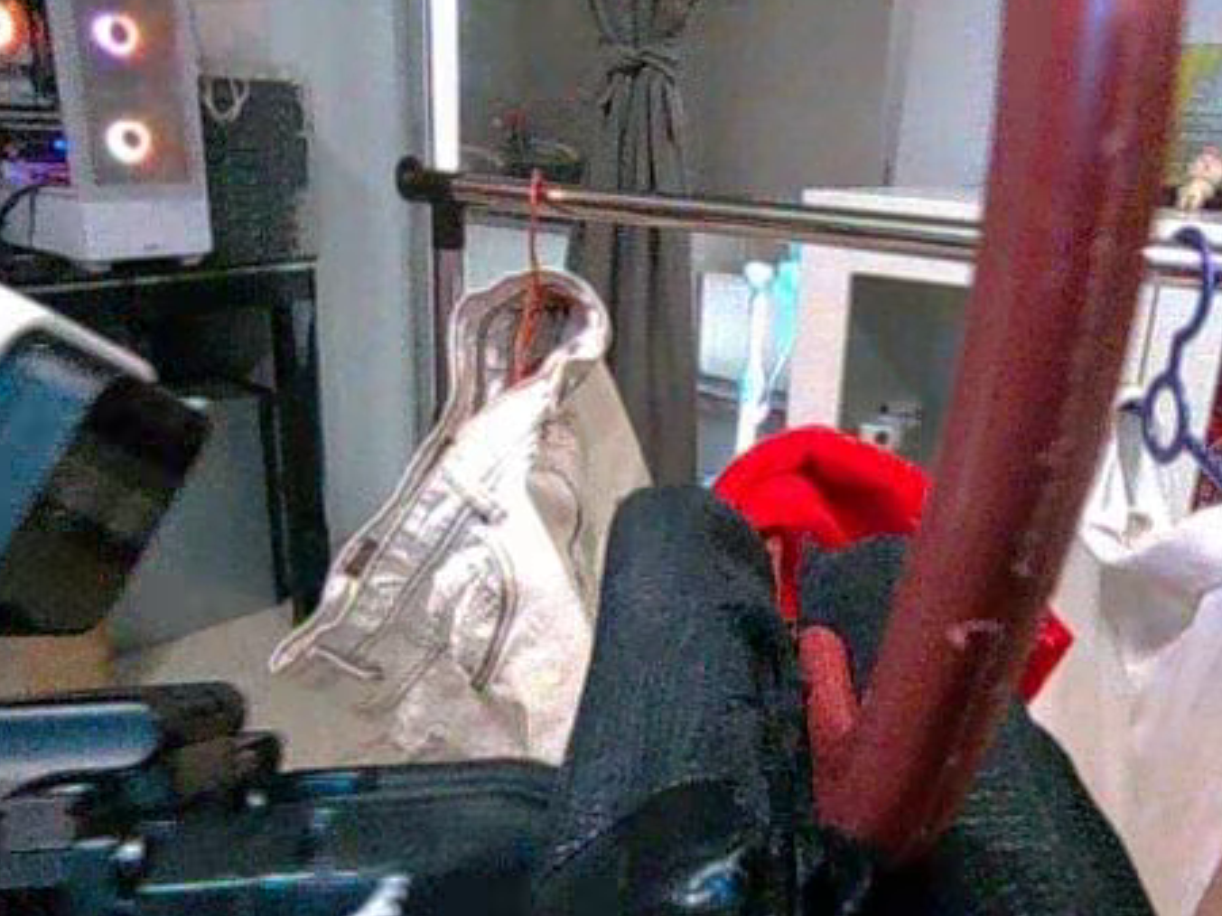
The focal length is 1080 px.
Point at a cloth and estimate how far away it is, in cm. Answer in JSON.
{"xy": [453, 621], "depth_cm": 63.4}
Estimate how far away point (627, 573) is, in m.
0.082
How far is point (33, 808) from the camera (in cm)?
12.8
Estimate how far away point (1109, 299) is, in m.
0.051
